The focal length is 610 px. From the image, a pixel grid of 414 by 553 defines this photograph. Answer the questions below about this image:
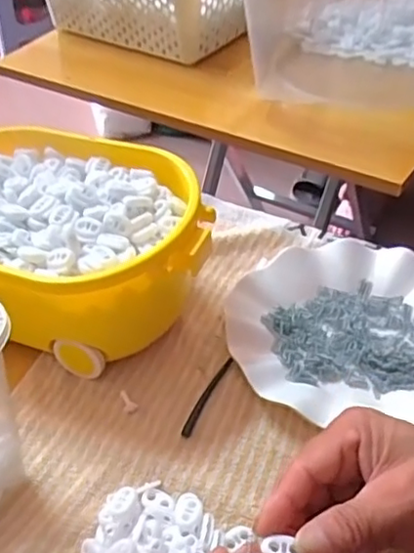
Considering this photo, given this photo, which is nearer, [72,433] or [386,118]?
[72,433]

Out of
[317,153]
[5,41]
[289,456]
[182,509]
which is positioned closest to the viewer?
[182,509]

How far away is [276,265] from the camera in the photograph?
506mm

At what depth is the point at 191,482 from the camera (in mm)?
380

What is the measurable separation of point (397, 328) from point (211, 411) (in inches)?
6.37

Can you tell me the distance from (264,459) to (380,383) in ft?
0.336

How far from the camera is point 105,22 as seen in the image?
891 mm

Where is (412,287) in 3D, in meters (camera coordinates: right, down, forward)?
(0.164, 0.011, 0.498)

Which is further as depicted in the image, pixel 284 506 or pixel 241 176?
pixel 241 176

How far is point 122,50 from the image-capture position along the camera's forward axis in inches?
35.42

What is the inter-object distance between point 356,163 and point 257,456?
37.3 cm

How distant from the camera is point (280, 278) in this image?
0.502 meters

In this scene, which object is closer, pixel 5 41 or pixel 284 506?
pixel 284 506

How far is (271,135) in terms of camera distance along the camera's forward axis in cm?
71.3

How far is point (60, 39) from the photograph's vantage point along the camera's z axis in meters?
0.956

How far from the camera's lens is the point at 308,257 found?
1.694ft

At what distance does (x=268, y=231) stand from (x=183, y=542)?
312 millimetres

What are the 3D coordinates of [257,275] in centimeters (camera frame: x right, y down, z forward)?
(4.0, 0.1, 49.7)

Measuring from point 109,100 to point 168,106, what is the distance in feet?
0.257

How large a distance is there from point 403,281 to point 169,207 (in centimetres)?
20.0

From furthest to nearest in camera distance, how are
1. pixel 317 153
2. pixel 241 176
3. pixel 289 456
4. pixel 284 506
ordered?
pixel 241 176 > pixel 317 153 > pixel 289 456 > pixel 284 506

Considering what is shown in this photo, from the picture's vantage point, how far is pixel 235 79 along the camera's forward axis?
2.712 ft

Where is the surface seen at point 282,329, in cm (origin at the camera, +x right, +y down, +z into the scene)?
(5.8, 4.3, 47.0)
